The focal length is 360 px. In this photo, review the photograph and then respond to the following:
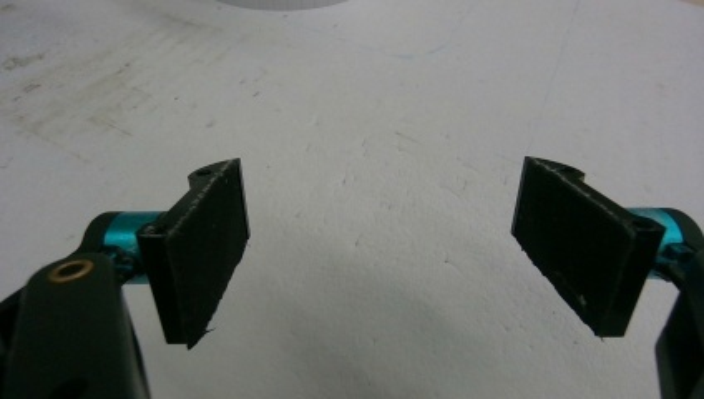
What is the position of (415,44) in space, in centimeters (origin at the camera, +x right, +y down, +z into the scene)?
(4.3, -10.3, 24.0)

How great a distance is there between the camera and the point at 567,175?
8.6cm

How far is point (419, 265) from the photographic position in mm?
145

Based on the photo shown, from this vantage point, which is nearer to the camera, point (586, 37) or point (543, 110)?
point (543, 110)

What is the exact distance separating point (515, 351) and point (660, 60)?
235 mm

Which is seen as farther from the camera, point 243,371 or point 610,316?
point 243,371

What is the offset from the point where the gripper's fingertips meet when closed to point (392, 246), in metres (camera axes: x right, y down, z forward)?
(0.008, 0.013, 0.038)

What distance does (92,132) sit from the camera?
0.184 metres

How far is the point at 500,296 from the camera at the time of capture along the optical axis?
0.138 meters

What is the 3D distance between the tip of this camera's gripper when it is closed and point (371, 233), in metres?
0.042

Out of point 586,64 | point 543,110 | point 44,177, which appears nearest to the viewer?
point 44,177

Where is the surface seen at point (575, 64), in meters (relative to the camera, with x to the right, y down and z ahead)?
(0.145, -0.088, 0.233)

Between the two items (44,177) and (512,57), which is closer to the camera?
(44,177)

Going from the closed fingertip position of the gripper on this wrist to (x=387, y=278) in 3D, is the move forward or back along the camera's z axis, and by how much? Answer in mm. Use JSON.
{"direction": "forward", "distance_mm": 29}

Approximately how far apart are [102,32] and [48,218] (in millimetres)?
151

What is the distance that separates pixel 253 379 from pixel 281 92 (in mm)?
150

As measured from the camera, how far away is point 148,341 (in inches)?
4.92

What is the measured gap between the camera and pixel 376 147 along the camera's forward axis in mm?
183

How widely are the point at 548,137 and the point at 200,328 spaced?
18.9 cm

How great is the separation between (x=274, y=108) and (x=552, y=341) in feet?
0.550

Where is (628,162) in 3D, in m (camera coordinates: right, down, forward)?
(0.141, -0.019, 0.182)

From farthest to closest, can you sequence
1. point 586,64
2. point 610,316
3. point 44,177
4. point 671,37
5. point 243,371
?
1. point 671,37
2. point 586,64
3. point 44,177
4. point 243,371
5. point 610,316

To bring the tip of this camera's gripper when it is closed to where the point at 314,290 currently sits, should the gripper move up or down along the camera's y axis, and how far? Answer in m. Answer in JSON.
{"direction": "down", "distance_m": 0.028}

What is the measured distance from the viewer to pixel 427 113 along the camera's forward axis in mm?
200

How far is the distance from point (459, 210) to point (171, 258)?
0.410 feet

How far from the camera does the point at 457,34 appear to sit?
25.0 cm

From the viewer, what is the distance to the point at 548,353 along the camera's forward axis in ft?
0.416
